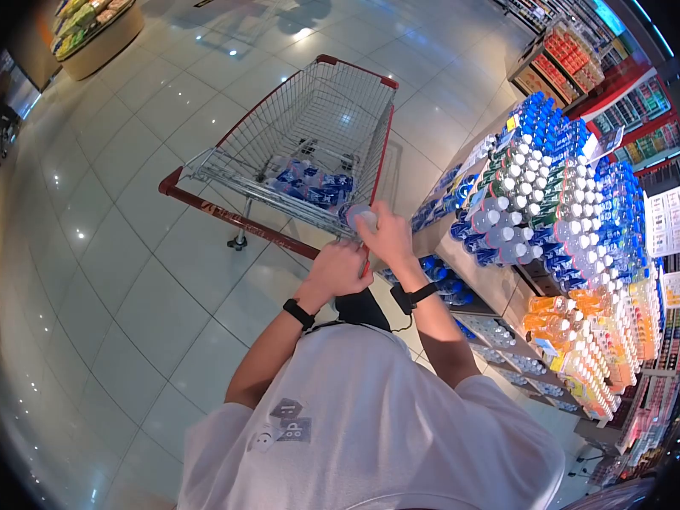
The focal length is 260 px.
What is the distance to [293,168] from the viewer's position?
100.0 cm

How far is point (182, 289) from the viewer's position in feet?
4.54

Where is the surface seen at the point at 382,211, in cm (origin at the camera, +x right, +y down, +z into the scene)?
(8.7, -9.0, 52.5)

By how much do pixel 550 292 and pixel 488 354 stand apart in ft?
2.65

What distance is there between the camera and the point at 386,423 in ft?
0.80

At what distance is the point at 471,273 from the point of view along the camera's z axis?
0.84 meters

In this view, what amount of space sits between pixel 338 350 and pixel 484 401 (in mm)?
248

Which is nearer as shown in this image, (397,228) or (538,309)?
(397,228)

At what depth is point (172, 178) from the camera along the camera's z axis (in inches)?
21.21

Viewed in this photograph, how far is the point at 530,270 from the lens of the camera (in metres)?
0.79

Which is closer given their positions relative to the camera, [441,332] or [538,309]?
[441,332]

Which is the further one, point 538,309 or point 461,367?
point 538,309

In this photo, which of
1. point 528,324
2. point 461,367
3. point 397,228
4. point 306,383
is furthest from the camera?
point 528,324

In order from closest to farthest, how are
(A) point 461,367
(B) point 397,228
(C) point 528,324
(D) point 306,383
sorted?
(D) point 306,383 < (A) point 461,367 < (B) point 397,228 < (C) point 528,324

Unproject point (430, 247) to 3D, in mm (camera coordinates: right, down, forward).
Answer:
(320, -26, 881)

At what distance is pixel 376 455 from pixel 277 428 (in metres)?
0.11

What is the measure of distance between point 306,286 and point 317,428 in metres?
0.28

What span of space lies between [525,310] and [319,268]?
0.90 metres

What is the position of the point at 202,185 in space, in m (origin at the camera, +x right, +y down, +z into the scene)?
(-0.857, -0.429, 1.417)

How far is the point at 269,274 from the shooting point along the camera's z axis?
58.21 inches

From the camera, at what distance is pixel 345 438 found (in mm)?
222

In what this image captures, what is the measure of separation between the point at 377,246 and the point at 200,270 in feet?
4.20

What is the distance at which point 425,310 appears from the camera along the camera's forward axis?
1.584ft
